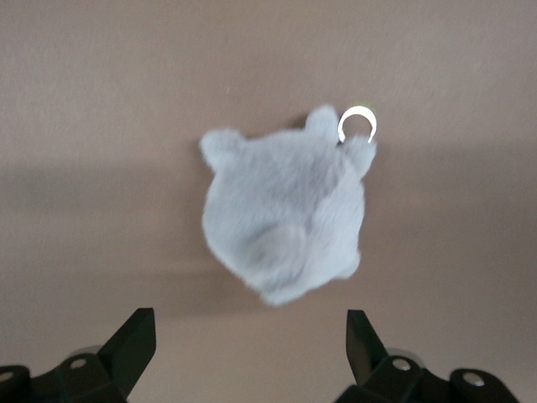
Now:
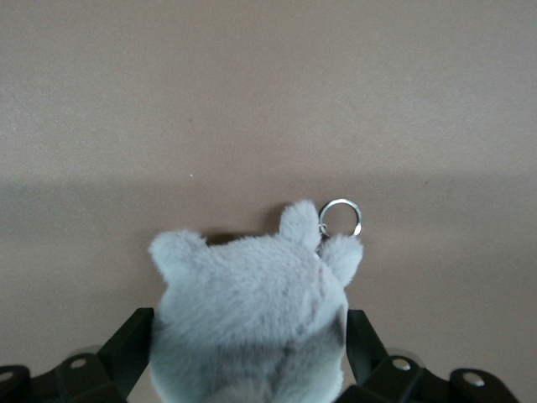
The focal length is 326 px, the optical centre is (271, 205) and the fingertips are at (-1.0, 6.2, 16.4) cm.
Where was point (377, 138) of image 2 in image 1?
[390, 52]
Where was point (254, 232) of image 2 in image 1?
[285, 128]
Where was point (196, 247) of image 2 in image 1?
[240, 138]
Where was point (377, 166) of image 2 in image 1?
[390, 78]
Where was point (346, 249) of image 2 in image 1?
[362, 146]
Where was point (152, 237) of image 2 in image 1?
[200, 136]
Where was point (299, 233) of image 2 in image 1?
[322, 129]
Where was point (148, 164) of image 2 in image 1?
[192, 79]
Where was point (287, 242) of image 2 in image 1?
[312, 134]
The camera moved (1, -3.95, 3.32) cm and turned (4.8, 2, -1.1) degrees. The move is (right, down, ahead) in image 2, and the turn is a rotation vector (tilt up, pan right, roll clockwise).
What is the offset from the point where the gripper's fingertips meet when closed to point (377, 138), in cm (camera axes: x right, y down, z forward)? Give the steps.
Match in image 1: (390, 52)
Lens distortion: small
With the camera's turn undone = (390, 52) rotated by (-4.8, -2, 1.1) degrees = (376, 88)
Shift in y = 88 - 138 = -50 px
Pixels from centre = 88 - 205 = -117 px
Depth = (focal length * move down - pixels from centre * move ahead) / shift = (326 * (-3.95) - (-117) * 3.32) / (-50) = (-1287.7 - (-388.44)) / (-50) = -899.26 / (-50) = 18.0 cm
Right of the camera = (x - centre x) * depth / focal length = (377 - 271) * 18.0 / 326 = 5.9 cm
Down from the camera = (y - centre y) * depth / focal length = (138 - 205) * 18.0 / 326 = -3.7 cm
From the fingertips = (right, down, depth) - fingertips = (5.9, -3.7, 18.0) - (-1.0, 6.2, 16.4) = (6.9, -9.9, 1.6) cm
Between the fingers? no
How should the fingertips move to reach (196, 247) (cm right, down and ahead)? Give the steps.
Match in image 1: (240, 138)
Lens distortion: small
With the camera's turn undone = (240, 138) rotated by (-4.8, -2, 1.1) degrees = (230, 165)
Shift in y = 165 - 247 = -82 px
Pixels from centre = 165 - 205 = -40 px
Depth = (focal length * move down - pixels from centre * move ahead) / shift = (326 * (-3.95) - (-40) * 3.32) / (-82) = (-1287.7 - (-132.8)) / (-82) = -1154.9 / (-82) = 14.1 cm
Right of the camera = (x - centre x) * depth / focal length = (196 - 271) * 14.1 / 326 = -3.2 cm
Down from the camera = (y - centre y) * depth / focal length = (247 - 205) * 14.1 / 326 = 1.8 cm
From the fingertips = (right, down, depth) - fingertips = (-3.2, 1.8, 14.1) - (-1.0, 6.2, 16.4) = (-2.2, -4.4, -2.3) cm
Between the fingers? no
